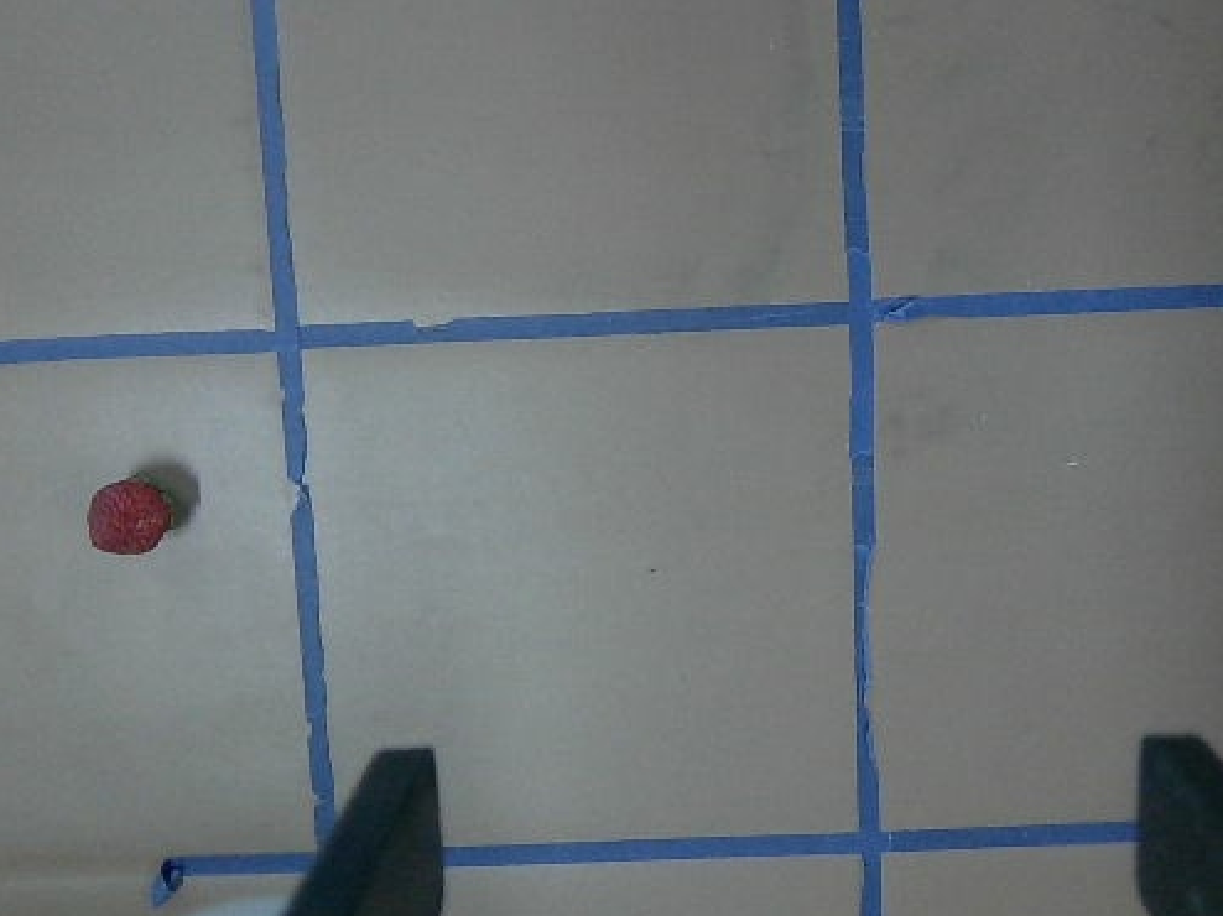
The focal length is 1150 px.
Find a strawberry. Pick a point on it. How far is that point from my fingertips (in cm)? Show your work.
Where the fingertips would meet: at (781, 769), depth ≈ 16.0 cm
Strawberry: at (127, 518), depth ≈ 46.6 cm
Ahead = object depth − fingertip depth = 46.6 − 16.0 = 30.6 cm
Right of the fingertips ≈ -24.3 cm
Down from the fingertips ≈ 0.8 cm
Straight-line distance = √(ahead² + right² + down²) = √(30.6² + (-24.3)² + 0.8²) = 39.1 cm
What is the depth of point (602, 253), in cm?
48.4
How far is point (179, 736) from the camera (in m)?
0.51
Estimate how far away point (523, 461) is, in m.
0.49
